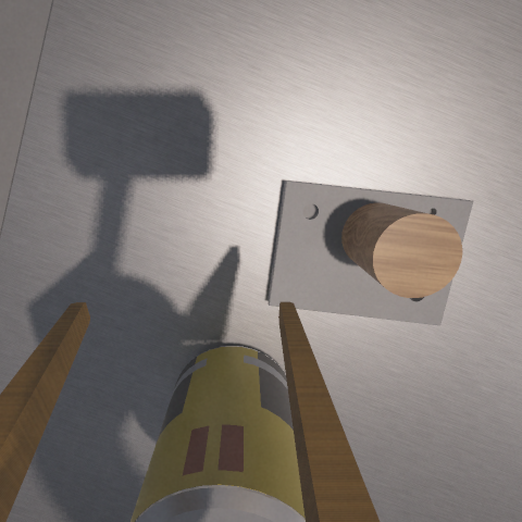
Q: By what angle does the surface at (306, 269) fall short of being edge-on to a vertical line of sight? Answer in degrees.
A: 90
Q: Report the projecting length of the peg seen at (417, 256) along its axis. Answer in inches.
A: 2.0
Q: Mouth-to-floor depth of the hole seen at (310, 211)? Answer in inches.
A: 0.2
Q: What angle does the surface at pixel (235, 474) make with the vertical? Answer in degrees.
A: 0
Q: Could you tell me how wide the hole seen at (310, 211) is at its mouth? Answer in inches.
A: 0.3
